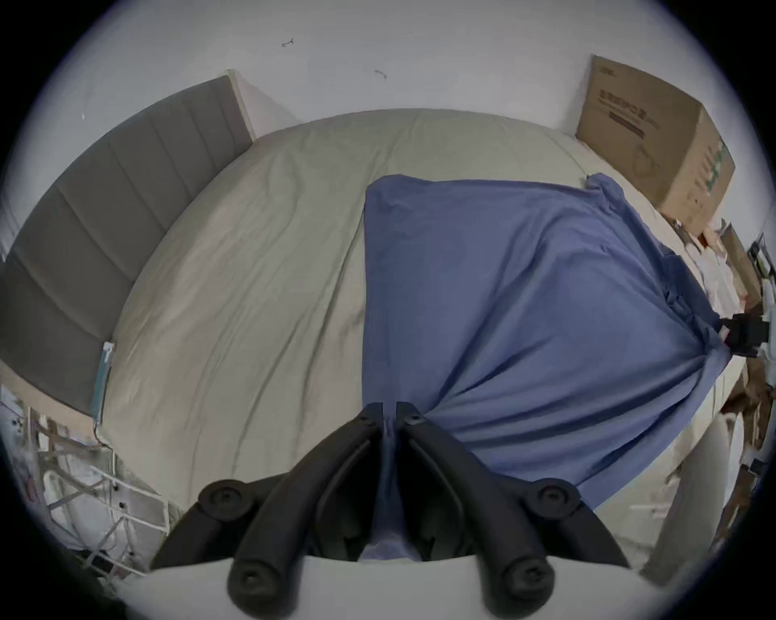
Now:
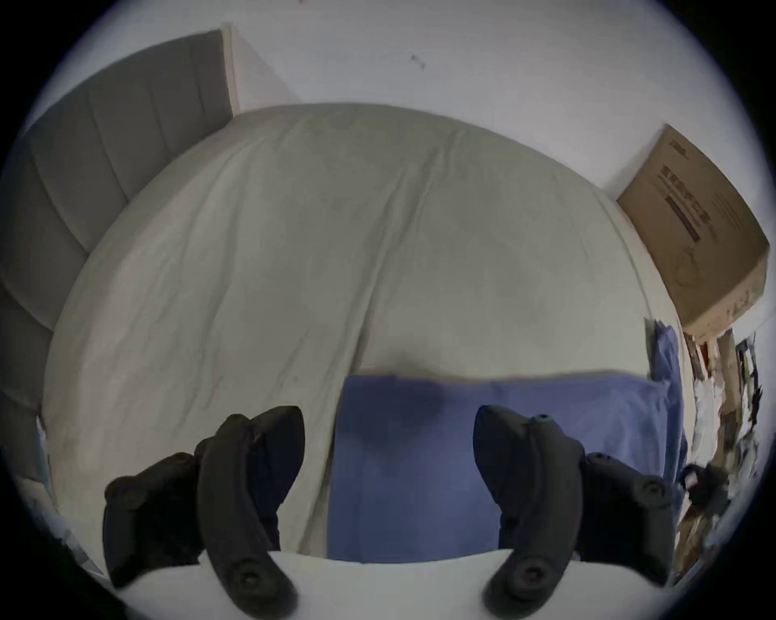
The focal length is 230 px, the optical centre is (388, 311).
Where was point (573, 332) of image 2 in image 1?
[497, 175]
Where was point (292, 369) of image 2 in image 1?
[347, 194]
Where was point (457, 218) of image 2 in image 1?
[418, 149]
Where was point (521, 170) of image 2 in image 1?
[468, 125]
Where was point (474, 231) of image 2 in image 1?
[428, 151]
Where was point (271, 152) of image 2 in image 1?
[305, 147]
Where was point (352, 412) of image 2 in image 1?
[375, 198]
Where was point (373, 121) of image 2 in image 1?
[363, 121]
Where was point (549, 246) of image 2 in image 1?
[480, 151]
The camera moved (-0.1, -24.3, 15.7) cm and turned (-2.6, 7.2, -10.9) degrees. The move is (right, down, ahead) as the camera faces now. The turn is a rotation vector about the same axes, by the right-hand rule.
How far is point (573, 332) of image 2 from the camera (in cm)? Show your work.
Same point in image 1: (497, 175)
Lens distortion: too large to triangulate
Depth ≈ 19.1 cm
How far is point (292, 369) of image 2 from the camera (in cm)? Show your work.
Same point in image 1: (347, 194)
Lens distortion: too large to triangulate
Depth ≈ 14.4 cm
